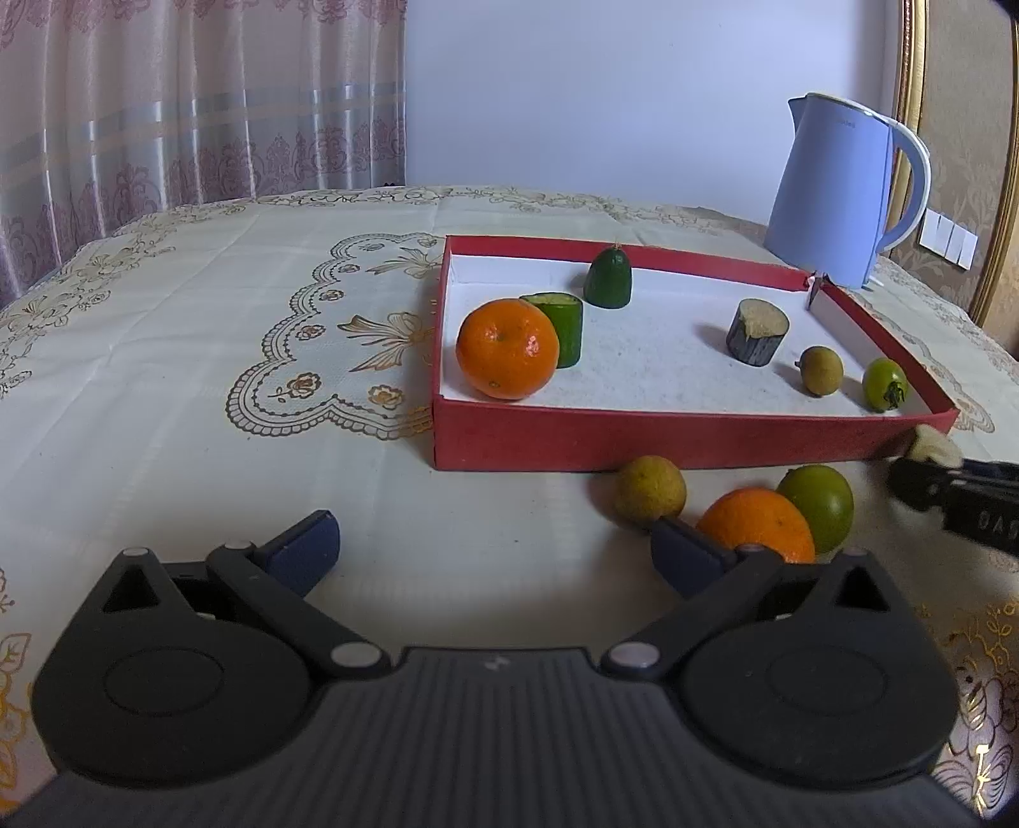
[request] Suppose a light puff of air blows the blue kettle slightly toward the camera's right. Do the blue kettle and the small yellow fruit seen at (649, 484) end up closer together or further apart?
a) further apart b) closer together
[reply] a) further apart
[request] Which way, right or left in the camera's view, would the blue kettle move if kicked on the side turned away from the orange seen at (507, 343)?
a) right b) left
[reply] b) left
[request] If the wrist camera were aimed at the green tomato seen at (886, 386), which way should it pan to aim at the orange seen at (507, 343), left or right?
a) left b) right
[reply] a) left
[request] Would sliding the green tomato seen at (886, 386) rightward in the image start closing the horizontal gap to the small yellow fruit seen at (649, 484)?
a) no b) yes
[reply] a) no
